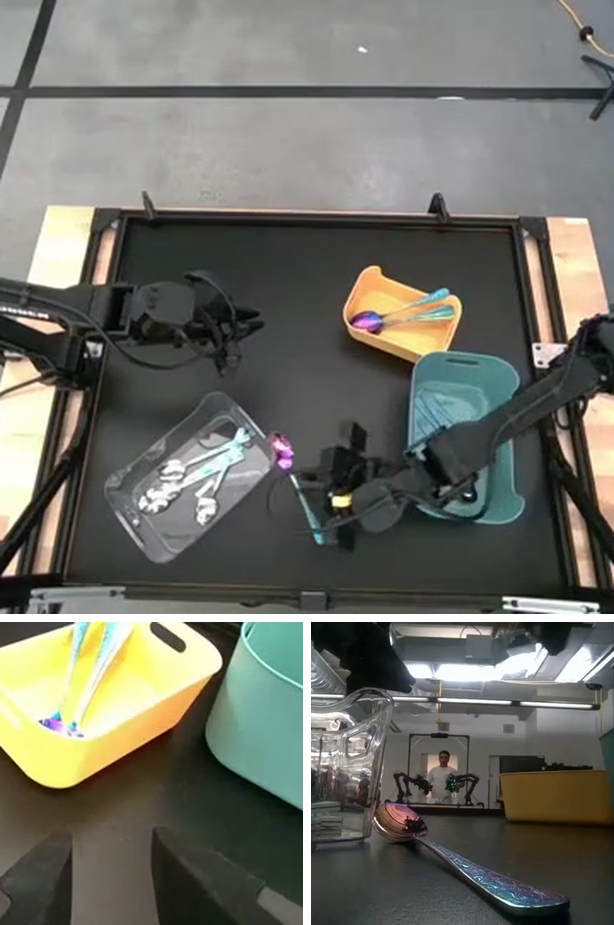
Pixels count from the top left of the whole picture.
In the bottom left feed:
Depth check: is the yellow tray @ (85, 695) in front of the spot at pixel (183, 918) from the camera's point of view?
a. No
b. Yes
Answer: a.
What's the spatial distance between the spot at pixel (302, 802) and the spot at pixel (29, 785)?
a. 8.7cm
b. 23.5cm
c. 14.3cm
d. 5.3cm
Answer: b.
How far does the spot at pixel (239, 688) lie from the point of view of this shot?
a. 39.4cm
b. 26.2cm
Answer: a.
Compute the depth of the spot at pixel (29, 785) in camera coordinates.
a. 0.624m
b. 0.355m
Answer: b.
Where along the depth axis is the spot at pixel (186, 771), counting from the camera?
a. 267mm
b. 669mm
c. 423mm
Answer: c.
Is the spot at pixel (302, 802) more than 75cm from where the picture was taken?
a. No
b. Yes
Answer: a.
